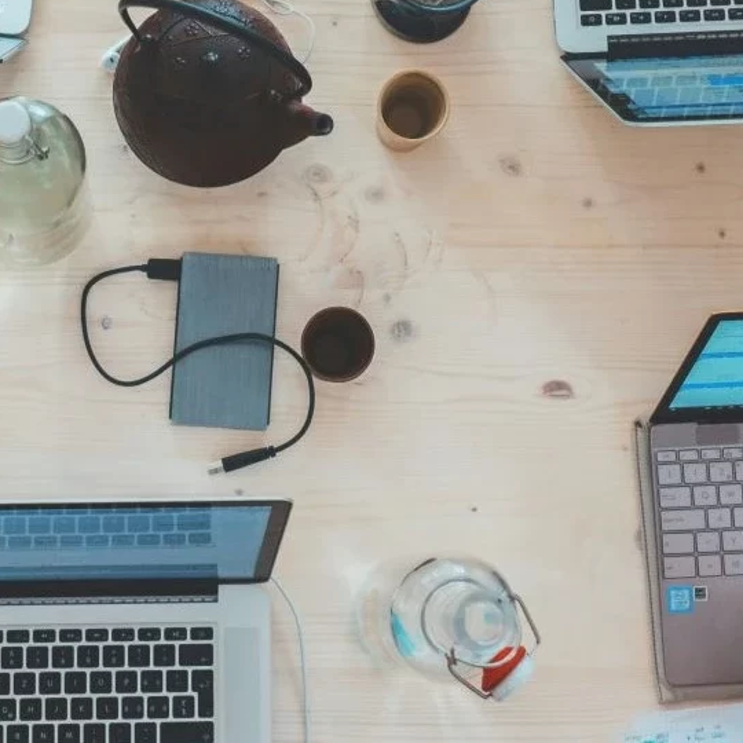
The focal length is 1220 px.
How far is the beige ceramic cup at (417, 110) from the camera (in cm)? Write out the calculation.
Edges: (411, 69), (411, 150)
Real size ≈ 7.0 cm
Size in pixels = 150 - 69 = 81 px
Distance = focal length * real size / size in pixels = 1220 * 7.0 / 81 = 105.4 cm
